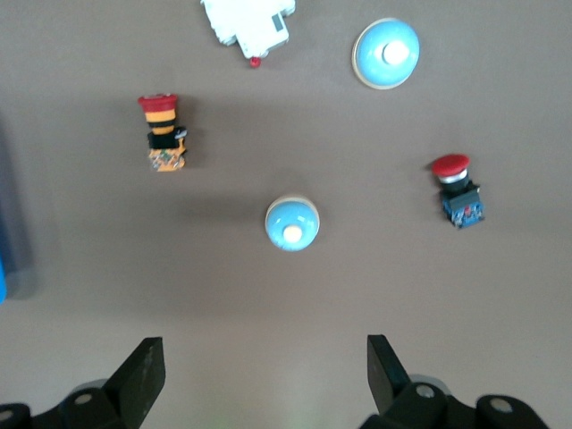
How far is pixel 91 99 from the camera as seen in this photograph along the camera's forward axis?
369 mm

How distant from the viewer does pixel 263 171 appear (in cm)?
39.6

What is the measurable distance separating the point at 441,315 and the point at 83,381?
1.754 ft

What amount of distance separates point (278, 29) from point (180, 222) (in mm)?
241

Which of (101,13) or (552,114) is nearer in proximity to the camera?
(101,13)

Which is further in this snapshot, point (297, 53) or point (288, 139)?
point (288, 139)

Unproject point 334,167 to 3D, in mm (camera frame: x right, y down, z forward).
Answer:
(53, -55, 393)

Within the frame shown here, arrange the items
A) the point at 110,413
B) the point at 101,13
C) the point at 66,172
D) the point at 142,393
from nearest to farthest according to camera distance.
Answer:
the point at 110,413
the point at 142,393
the point at 101,13
the point at 66,172

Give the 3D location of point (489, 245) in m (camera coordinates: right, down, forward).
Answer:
(0.249, 0.036, 0.424)

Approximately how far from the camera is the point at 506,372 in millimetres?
498

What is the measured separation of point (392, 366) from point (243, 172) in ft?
1.01

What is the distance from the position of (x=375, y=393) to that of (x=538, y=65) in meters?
0.38

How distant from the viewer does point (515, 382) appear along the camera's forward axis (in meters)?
0.51

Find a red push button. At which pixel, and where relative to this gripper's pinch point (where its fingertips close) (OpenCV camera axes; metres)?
(458, 190), offset (0.196, -0.087, 0.210)

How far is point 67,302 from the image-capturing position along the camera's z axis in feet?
1.53

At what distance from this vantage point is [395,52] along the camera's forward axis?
0.31m

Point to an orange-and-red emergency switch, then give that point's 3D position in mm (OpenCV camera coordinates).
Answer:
(161, 132), at (-130, -86, 355)

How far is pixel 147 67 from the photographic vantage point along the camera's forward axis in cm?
35.7

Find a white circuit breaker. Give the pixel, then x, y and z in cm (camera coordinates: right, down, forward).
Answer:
(248,24), at (-3.6, -17.3, 31.1)

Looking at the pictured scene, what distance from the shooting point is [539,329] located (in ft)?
1.54
